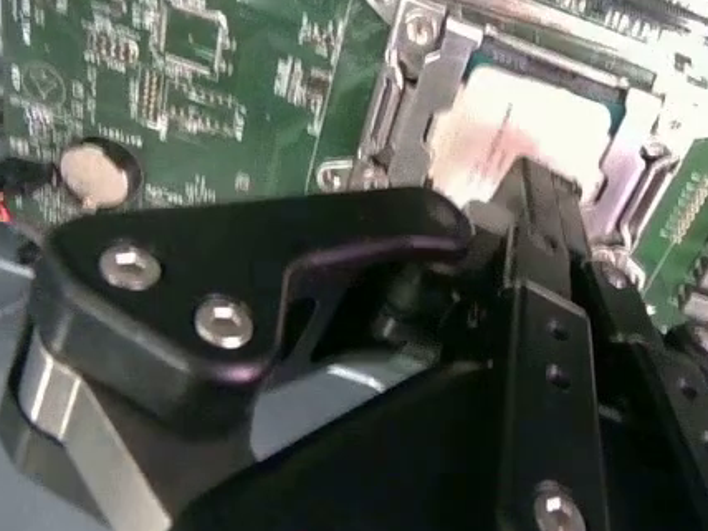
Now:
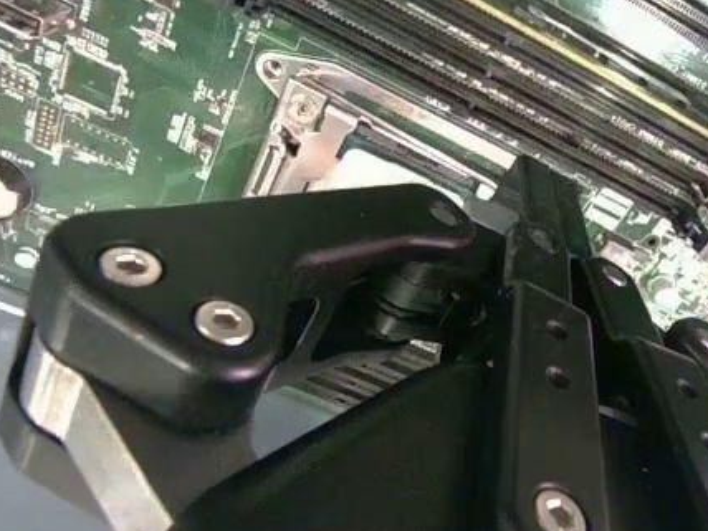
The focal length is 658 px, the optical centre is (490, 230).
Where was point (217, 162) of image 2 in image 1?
[329, 111]
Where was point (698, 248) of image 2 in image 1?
out of view
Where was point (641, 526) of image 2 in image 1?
on the gripper
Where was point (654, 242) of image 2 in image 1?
out of view
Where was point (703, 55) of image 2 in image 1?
out of view
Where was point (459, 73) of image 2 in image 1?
out of view
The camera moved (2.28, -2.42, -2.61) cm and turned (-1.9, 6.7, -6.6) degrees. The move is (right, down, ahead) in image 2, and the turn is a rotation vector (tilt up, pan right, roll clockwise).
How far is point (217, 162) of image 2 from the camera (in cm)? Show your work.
Same point in image 1: (329, 111)
Lens distortion: small
Corrected for the turn = (329, 111) rotated by (1.9, -6.7, 6.6) degrees = (260, 61)
Shift in y = 61 - 162 = -101 px
Pixels from centre = 61 - 230 = -169 px
Depth = (focal length * move down - pixels from centre * move ahead) / shift = (658 * (-2.42) - (-169) * (-2.61)) / (-101) = (-1592.36 - 441.09) / (-101) = -2033.45 / (-101) = 20.1 cm
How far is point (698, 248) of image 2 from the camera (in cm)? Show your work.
Same point in image 1: out of view, so can't triangulate
Depth by eye ≈ 19.3 cm
